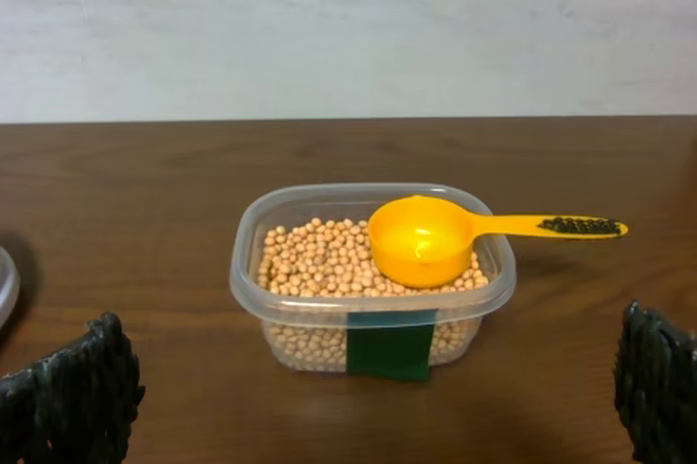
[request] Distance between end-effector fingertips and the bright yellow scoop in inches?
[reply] 8.6
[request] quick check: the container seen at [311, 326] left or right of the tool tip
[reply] left
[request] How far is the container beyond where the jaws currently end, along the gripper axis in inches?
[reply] 4.7
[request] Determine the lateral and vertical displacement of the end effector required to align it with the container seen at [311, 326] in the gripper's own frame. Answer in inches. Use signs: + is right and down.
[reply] -1.1, 3.5
